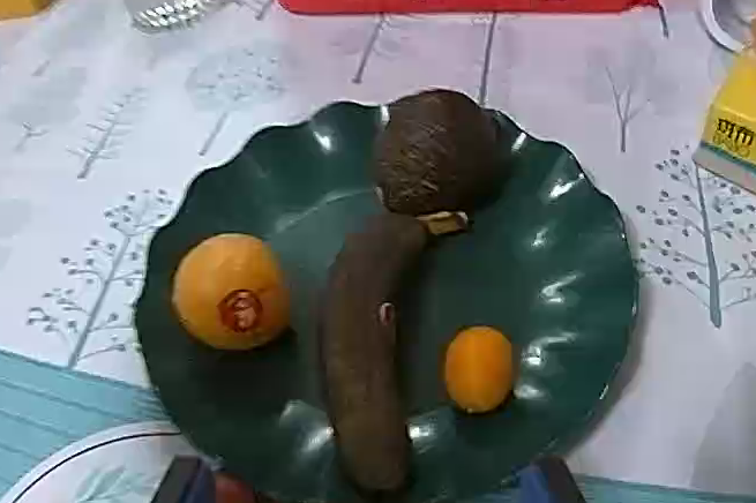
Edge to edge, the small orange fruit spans 3.1 centimetres.
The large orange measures 5.5 centimetres across.
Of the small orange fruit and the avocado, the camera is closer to the small orange fruit.
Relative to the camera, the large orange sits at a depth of 30.6 centimetres.
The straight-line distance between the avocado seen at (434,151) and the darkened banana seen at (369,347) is 11.0 centimetres.
